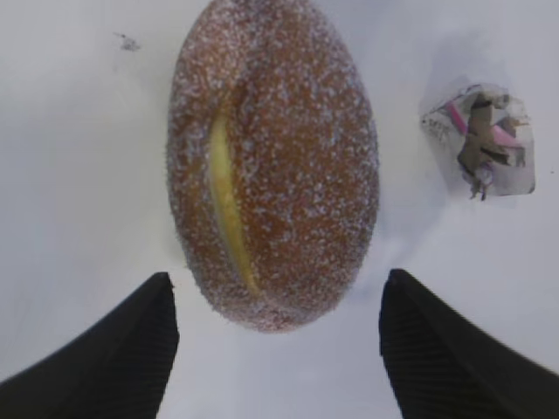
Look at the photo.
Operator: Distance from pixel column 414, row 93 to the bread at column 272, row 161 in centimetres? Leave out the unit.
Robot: 9.4
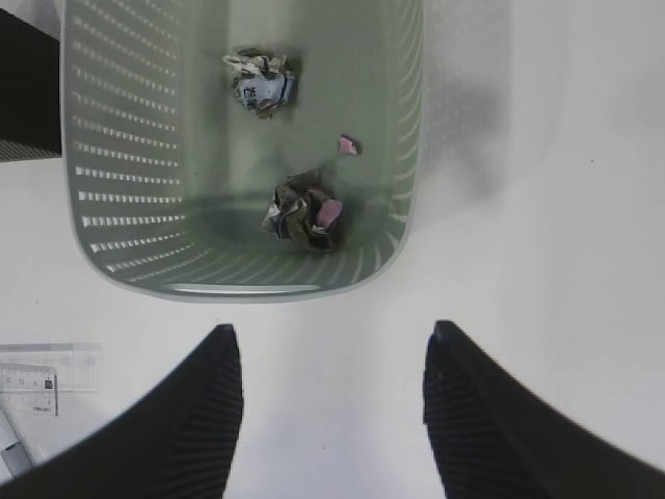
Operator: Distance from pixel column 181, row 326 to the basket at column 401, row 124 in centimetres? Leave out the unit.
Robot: 17.7
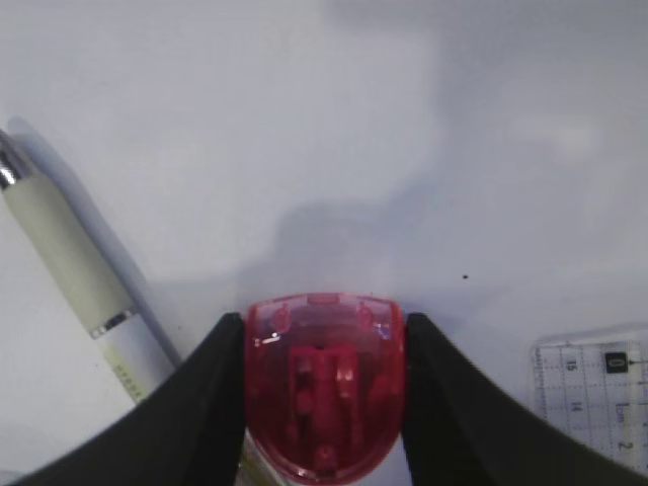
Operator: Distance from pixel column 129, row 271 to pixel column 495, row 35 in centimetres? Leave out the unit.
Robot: 10.7
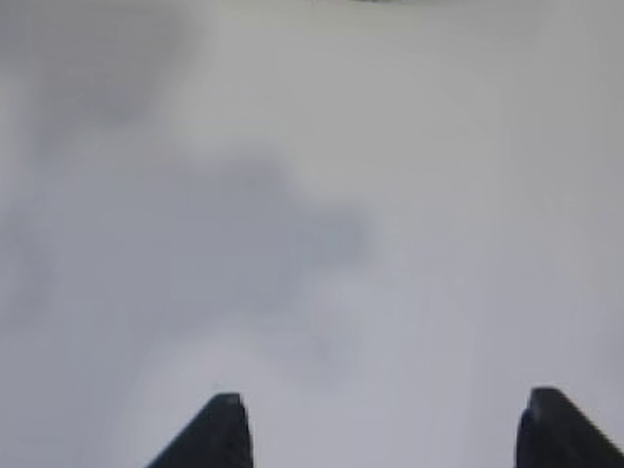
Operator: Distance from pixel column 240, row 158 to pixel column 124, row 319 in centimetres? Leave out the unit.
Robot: 8.1
